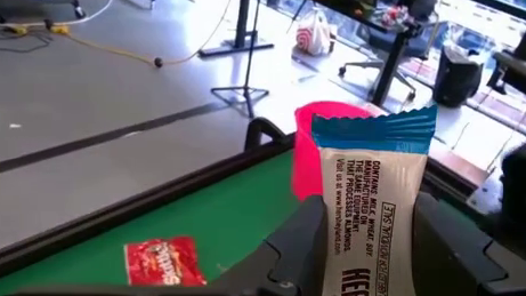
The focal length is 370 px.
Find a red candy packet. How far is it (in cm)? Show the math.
Pixel: (160, 258)
Endpoints: (126, 261), (196, 261)
Size in the image = 196 − 126 = 70 px
Physical size ≈ 7.4 cm
Depth = focal length × physical size / size in the image = 370 × 7.4 / 70 = 39.1 cm
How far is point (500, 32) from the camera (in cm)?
293.6
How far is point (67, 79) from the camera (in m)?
2.147
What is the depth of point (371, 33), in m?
2.780
